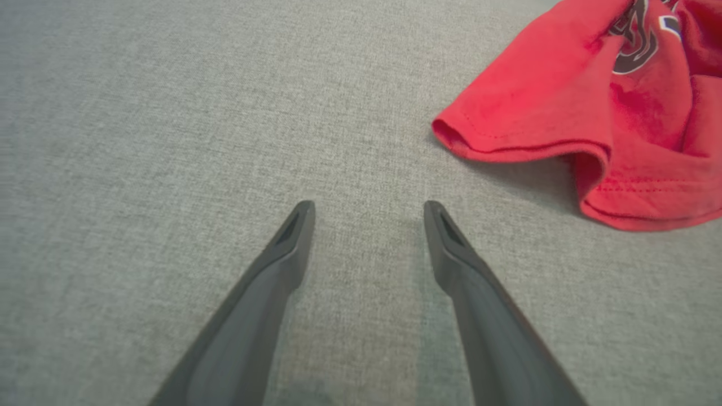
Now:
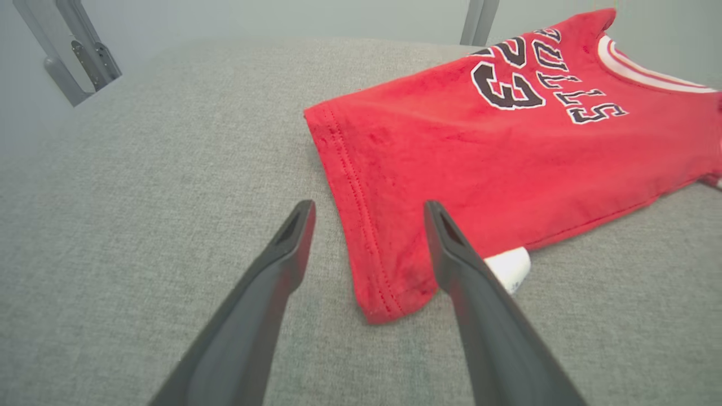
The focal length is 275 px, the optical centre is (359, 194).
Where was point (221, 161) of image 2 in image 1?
[119, 122]
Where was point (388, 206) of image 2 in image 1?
moved
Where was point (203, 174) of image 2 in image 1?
[85, 142]
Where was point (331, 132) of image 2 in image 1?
moved
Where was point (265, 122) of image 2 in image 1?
[201, 64]
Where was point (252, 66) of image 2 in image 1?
out of view
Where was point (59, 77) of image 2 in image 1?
out of view
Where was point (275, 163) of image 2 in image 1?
[200, 134]
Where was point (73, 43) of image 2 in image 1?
out of view
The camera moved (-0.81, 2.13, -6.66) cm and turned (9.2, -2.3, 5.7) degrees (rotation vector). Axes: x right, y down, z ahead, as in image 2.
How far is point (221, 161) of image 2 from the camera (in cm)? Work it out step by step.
In image 1: (119, 122)
Lens distortion: too large to triangulate
Depth by eye ≈ 19.4 cm
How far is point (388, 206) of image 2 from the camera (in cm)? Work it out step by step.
In image 1: it moved, so can't triangulate
Depth by eye ≈ 15.0 cm
